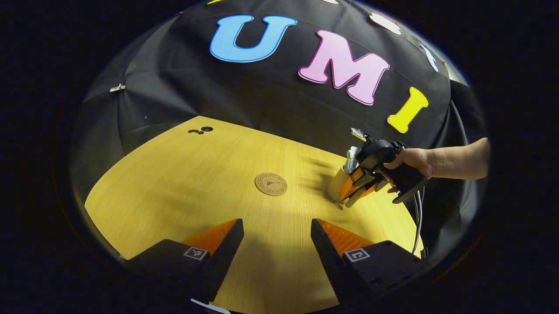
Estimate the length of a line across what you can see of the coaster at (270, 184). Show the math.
Actual size ≈ 8.8 cm
Edge pixels: (255, 184), (287, 184)
Apparent size = 287 - 255 = 32 px
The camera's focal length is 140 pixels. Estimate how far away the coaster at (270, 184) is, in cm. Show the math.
Distance from the camera = focal length · actual size / apparent size = 140 · 8.8 / 32 = 38.5 cm
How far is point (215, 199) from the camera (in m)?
0.265
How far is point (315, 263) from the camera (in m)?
0.189
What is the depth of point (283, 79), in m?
0.457
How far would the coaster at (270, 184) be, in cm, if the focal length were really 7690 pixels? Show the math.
Distance from the camera = focal length · actual size / apparent size = 7690 · 8.8 / 32 = 2114.8 cm
